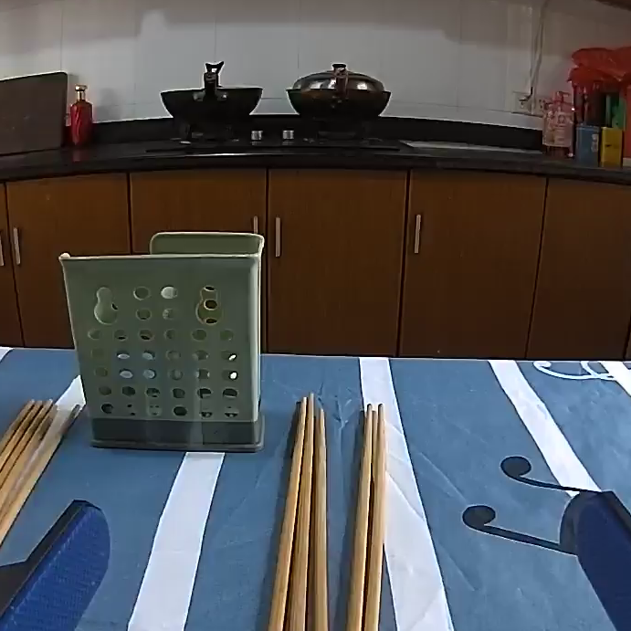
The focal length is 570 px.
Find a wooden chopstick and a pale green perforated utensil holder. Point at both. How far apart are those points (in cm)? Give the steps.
Wooden chopstick: pixel (301, 421), depth: about 43.1 cm
Pale green perforated utensil holder: pixel (164, 326), depth: about 35.8 cm
Difference across the image: about 11.1 cm
Depth difference = 43.1 - 35.8 = 7.3 cm
Distance = sqrt(difference across the image^2 + depth difference^2) = sqrt(11.1^2 + 7.3^2) = 13.3 cm
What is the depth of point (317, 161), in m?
1.461
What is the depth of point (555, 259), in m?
1.631
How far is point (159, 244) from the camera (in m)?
0.395
